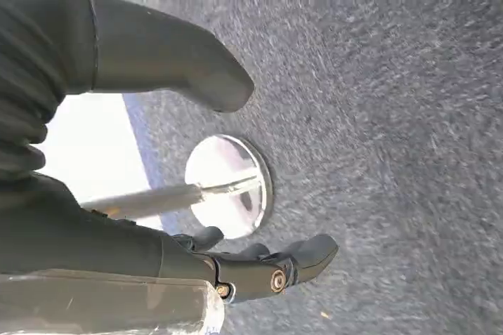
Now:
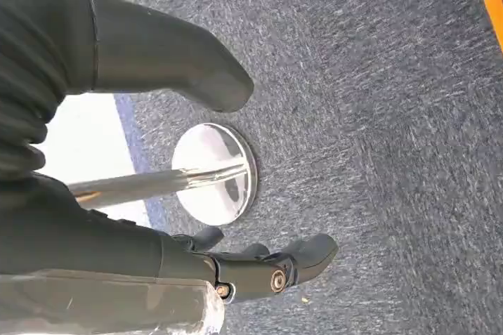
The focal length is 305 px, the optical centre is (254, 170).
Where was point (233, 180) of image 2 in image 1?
[247, 193]
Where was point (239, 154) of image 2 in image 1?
[253, 165]
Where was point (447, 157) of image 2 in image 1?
[471, 165]
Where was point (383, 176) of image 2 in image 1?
[403, 186]
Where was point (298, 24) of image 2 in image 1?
[309, 32]
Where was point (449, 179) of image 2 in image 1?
[475, 188]
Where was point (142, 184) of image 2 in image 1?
[157, 198]
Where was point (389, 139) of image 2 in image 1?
[408, 147]
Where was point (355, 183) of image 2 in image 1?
[373, 194]
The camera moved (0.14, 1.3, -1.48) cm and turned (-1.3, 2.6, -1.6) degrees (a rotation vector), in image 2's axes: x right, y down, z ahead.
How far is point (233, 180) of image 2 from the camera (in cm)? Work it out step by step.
In image 1: (247, 193)
Lens distortion: small
Corrected for the turn = (247, 193) rotated by (1.3, -2.6, 1.6) degrees = (233, 186)
Shift in y = 186 - 180 = 6 px, too small to triangulate
Depth by eye ≈ 89.9 cm
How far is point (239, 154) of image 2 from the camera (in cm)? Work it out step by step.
In image 1: (253, 165)
Lens distortion: small
Corrected for the turn = (253, 165) rotated by (1.3, -2.6, 1.6) degrees = (239, 158)
Shift in y = 158 - 154 = 4 px, too small to triangulate
Depth by eye ≈ 86.2 cm
